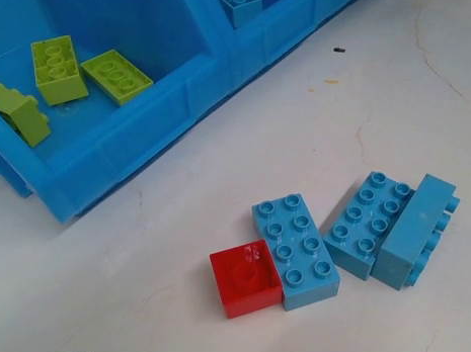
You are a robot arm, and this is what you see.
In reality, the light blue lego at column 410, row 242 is 2.5cm wide.
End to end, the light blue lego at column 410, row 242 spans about 7.0cm.
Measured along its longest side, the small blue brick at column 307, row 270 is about 6.5cm.
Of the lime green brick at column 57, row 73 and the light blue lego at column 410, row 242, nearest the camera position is the light blue lego.
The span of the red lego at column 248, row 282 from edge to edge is 3.1cm.
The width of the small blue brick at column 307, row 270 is 2.9cm.
